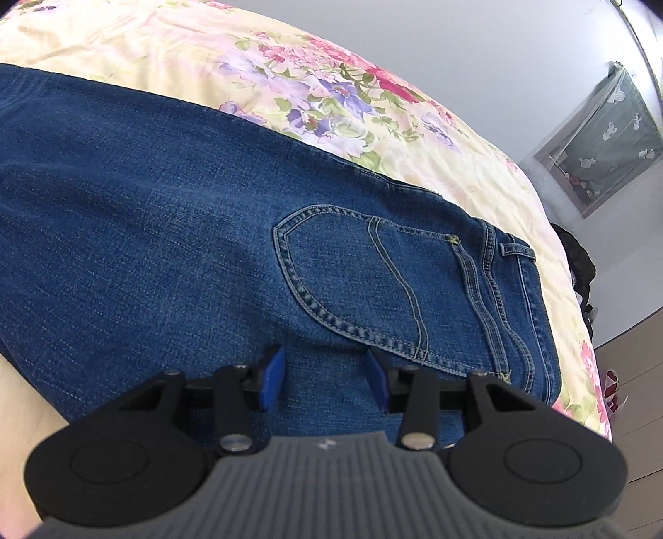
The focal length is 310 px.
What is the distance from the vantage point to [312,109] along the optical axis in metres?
0.338

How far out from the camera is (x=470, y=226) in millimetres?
277

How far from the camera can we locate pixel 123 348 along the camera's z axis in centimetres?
11.9

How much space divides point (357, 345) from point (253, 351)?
58mm

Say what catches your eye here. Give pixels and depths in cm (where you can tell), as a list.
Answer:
- grey wall [477,54]: 123.3 cm
- dark blue denim jeans [174,199]: 17.7 cm
- waistband [518,299]: 25.7 cm
- dark framed panel [605,137]
- stitched back pocket [373,282]: 20.6 cm

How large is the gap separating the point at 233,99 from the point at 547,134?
2.102 metres

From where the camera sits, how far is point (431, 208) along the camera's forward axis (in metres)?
0.276

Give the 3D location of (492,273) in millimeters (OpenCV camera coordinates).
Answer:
(157, -5, 268)

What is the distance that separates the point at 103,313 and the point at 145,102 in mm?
190

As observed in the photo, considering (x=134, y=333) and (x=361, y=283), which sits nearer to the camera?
(x=134, y=333)

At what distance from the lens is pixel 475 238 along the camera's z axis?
27.6 centimetres

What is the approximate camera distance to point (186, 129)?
21.2 centimetres

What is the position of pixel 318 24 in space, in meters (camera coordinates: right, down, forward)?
(-0.048, -1.354, 1.245)

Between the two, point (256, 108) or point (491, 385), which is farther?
point (256, 108)

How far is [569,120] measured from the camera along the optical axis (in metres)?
1.351

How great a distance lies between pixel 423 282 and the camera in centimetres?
22.7

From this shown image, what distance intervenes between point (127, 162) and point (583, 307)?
260.0 centimetres

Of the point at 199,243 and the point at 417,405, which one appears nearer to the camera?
the point at 417,405
